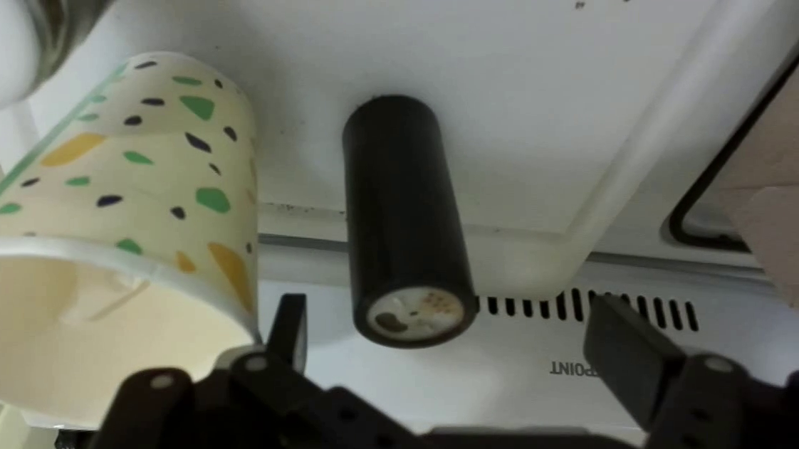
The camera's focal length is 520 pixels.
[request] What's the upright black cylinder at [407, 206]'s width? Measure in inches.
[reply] I'd put it at 1.5 inches.
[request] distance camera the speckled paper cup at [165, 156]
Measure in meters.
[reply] It's roughly 0.145 meters from the lens.
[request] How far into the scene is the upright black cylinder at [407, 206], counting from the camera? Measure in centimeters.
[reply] Close to 16.7 centimeters.
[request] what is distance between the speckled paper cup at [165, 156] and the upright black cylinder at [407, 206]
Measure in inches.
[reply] The distance is about 2.9 inches.
